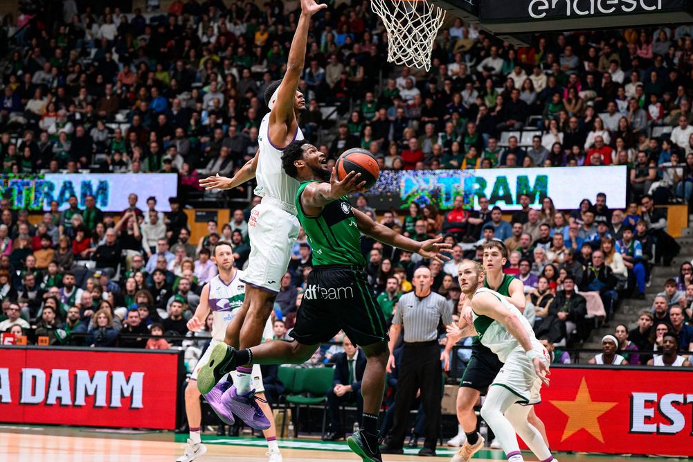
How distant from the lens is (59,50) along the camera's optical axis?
28.1m

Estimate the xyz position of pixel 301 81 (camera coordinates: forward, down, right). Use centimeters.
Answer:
(2150, -302, -91)

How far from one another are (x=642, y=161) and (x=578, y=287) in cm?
335

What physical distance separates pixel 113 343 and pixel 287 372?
9.52ft

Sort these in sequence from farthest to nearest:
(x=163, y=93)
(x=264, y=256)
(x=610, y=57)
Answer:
(x=163, y=93), (x=610, y=57), (x=264, y=256)

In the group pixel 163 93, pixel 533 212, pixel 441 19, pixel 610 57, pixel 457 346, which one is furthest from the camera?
pixel 163 93

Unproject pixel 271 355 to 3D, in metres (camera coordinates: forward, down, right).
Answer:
(8.10, 0.95, -0.58)

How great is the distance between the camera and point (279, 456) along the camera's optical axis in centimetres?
1048

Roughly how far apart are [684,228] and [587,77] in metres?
4.05

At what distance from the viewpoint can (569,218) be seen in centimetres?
1786

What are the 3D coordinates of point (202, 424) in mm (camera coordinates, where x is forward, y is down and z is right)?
(15837, 2878, -2145)

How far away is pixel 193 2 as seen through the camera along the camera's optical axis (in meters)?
28.4

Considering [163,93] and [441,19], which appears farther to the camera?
[163,93]

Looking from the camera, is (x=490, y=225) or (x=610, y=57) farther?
(x=610, y=57)

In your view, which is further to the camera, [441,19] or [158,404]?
[158,404]

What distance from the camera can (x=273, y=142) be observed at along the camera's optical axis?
8.76m

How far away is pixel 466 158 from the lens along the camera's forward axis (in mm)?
20100

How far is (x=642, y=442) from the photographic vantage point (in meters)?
13.2

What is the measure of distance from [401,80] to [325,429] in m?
10.5

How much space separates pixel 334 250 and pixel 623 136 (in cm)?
1214

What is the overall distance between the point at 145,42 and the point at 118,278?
9168mm

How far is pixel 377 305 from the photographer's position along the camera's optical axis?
8.20 metres

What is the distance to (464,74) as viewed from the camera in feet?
74.2
